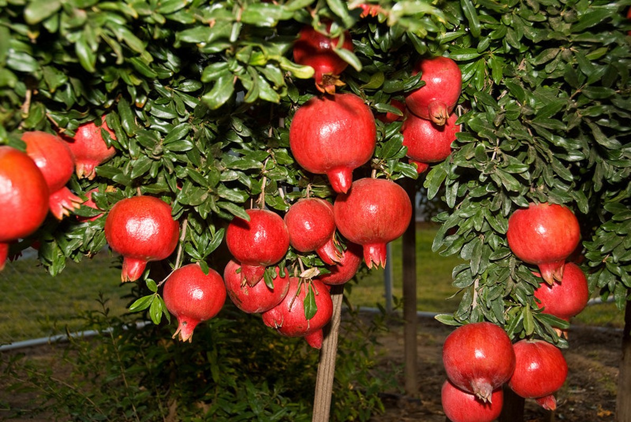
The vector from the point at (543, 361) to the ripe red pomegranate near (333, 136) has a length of 424 mm.
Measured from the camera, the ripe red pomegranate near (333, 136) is 1004 mm away.
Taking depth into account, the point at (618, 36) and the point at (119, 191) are 626 mm apart.
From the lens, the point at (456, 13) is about 1130 mm away.
